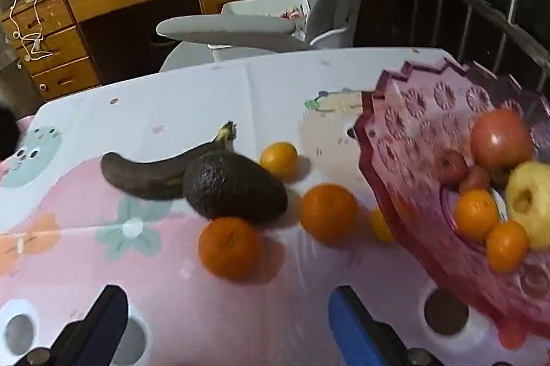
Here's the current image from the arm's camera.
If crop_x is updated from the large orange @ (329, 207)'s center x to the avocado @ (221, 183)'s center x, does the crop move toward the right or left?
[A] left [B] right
[A]
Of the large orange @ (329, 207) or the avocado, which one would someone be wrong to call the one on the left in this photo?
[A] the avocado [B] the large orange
[B]
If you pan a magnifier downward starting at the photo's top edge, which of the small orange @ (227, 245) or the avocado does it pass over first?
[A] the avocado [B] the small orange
[A]
